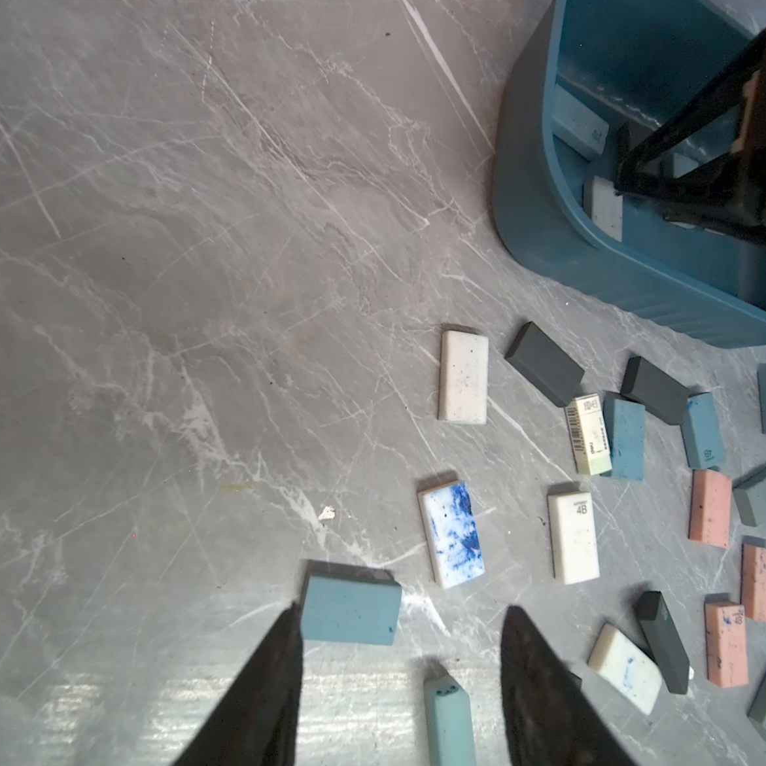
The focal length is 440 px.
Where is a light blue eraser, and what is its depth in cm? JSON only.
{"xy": [350, 612], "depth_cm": 19.6}
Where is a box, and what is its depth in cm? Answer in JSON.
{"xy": [608, 269], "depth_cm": 22.1}
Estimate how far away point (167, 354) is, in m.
0.190
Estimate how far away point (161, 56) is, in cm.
20.3
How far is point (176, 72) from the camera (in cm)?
20.4
